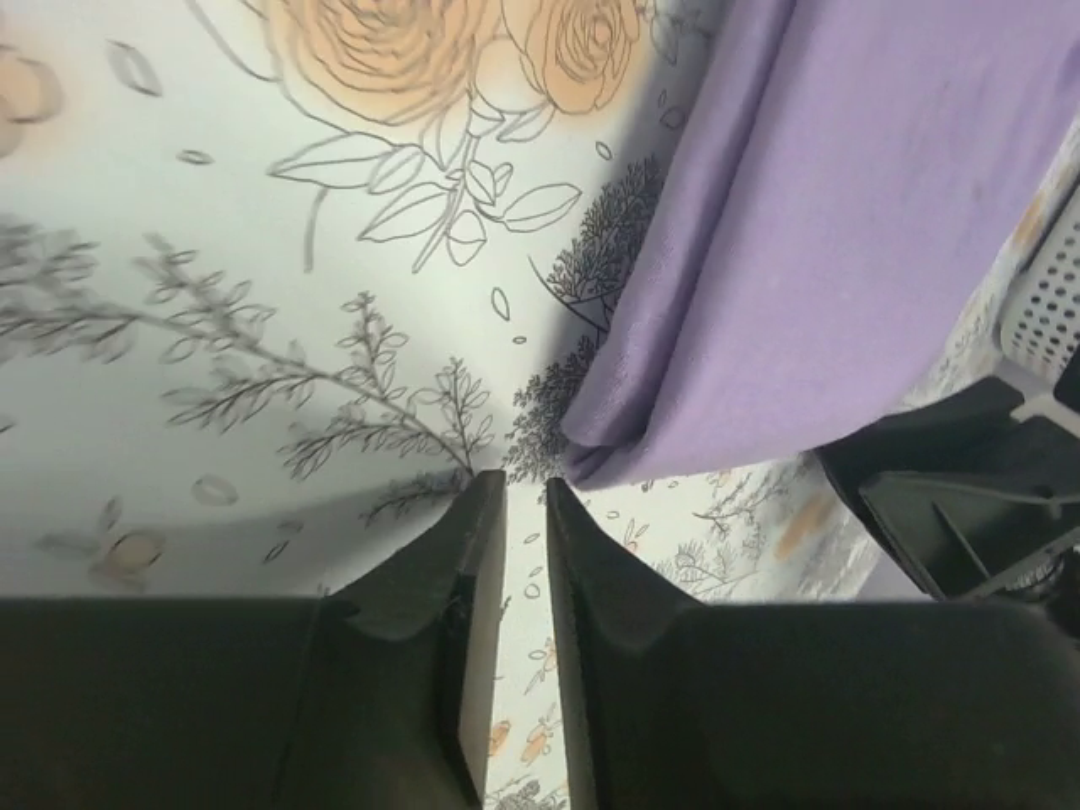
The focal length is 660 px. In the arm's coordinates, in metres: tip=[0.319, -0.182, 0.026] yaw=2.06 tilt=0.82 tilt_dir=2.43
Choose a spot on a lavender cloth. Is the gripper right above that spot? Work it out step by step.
Lavender cloth: at (868, 147)
Spot straight below the gripper: (490, 470)
Offset right in the image ≈ 0.095 m
Offset up in the image ≈ 0.063 m
Image right, in the arm's axes = (cos(yaw), sin(yaw)) = (cos(2.06), sin(2.06)) = (-0.470, 0.883)
Image up, in the arm's axes = (-sin(yaw), cos(yaw)) = (-0.883, -0.470)
Move = offset right × image right + offset up × image up = 0.095 × (-0.470, 0.883) + 0.063 × (-0.883, -0.470) = (-0.100, 0.054) m
Target = tip + move = (0.319, -0.182) + (-0.100, 0.054) = (0.219, -0.128) m
Distance to move = √((-0.100)² + 0.054²) = 0.114 m
Lined up (within 0.02 m)? 0.114 ≥ 0.02, so no
